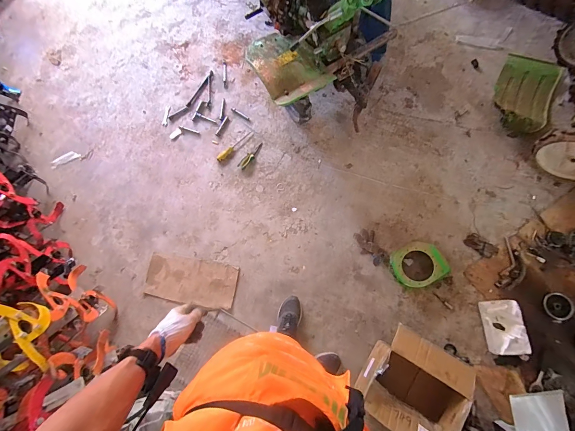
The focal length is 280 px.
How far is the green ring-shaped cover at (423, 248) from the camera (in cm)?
134.8
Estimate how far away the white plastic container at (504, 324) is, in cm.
128.5
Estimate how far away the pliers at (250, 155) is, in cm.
147.7
